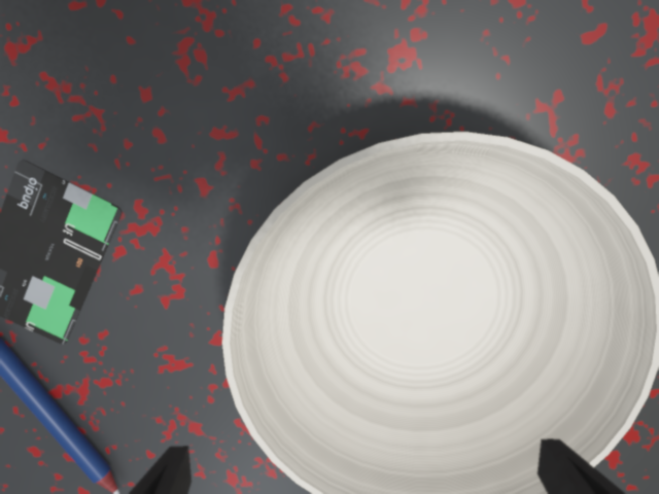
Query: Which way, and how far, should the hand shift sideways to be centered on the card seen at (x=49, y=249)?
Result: Maybe 0.147 meters left.
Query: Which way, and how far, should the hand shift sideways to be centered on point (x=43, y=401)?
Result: Maybe 0.160 meters left.
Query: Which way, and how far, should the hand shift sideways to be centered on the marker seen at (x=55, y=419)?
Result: Maybe 0.155 meters left.
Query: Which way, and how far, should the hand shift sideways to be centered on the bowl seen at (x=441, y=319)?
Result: Maybe 0.052 meters right.
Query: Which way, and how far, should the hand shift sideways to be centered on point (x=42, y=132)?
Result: Maybe 0.142 meters left.
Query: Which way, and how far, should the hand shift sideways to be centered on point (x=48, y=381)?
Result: Maybe 0.160 meters left.
